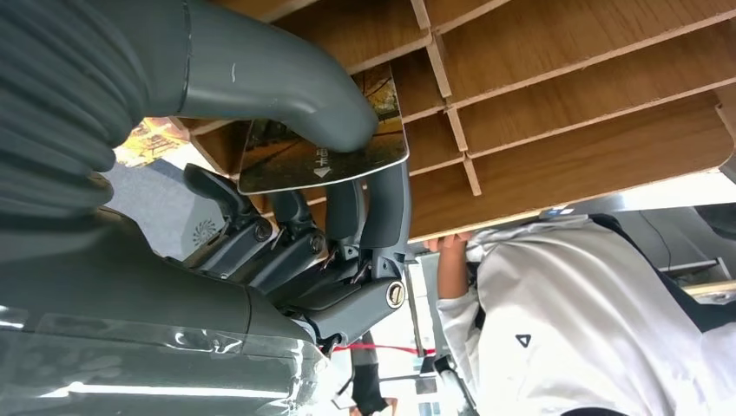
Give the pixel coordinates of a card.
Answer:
(347, 156)

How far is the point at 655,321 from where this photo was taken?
2.145 feet
